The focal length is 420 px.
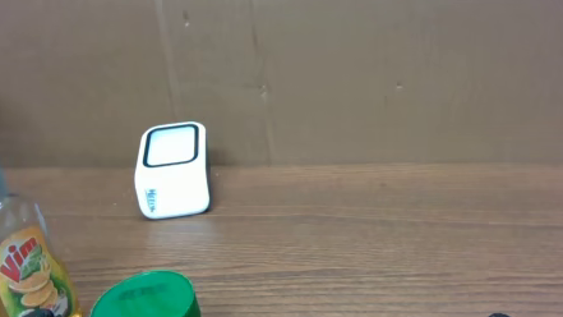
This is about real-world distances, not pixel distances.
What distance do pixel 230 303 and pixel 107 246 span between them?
0.197m

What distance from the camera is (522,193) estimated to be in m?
0.501

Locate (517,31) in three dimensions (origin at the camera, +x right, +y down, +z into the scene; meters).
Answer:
(0.295, -0.158, 0.523)

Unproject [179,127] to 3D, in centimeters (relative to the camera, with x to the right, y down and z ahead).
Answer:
(-14.3, -4.3, 58.2)

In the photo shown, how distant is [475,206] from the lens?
0.486 meters

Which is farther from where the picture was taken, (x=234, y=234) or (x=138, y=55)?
(x=138, y=55)

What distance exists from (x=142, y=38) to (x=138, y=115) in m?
0.123

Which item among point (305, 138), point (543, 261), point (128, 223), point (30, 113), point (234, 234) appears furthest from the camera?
point (30, 113)

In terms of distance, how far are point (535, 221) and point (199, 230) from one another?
0.378 m

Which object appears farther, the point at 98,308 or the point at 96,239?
the point at 96,239

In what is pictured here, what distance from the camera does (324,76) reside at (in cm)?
59.1

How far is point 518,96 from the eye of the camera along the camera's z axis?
0.551 m

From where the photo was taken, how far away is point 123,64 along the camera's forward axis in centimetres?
64.8

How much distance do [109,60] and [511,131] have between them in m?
0.601

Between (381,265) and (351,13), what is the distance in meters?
0.332

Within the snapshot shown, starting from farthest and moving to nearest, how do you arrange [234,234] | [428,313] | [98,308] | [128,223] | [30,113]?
[30,113], [128,223], [234,234], [428,313], [98,308]

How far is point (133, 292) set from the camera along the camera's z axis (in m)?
0.271

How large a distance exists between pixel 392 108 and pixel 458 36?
12.2 centimetres

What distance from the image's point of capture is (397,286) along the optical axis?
0.369 m

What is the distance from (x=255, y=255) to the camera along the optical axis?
17.21 inches

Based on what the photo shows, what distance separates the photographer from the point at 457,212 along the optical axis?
0.475 meters

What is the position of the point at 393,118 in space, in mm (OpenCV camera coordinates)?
(160, -57, 594)
